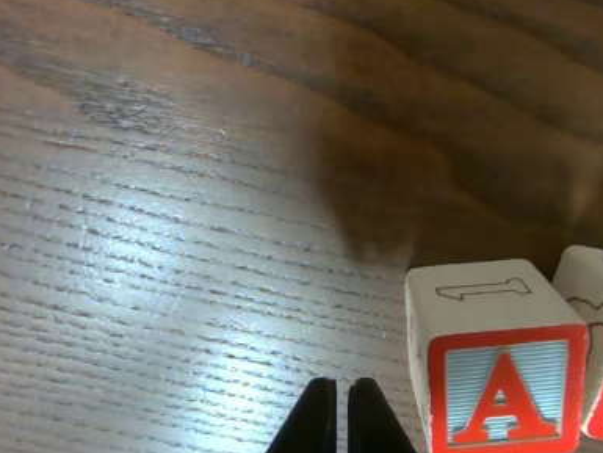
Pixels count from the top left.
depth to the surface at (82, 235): 12.0 centimetres
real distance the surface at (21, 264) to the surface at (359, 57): 9.1 centimetres
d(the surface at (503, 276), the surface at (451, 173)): 2.5 centimetres
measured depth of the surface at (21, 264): 12.3 centimetres
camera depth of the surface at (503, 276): 10.8 centimetres
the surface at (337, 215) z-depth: 11.5 centimetres
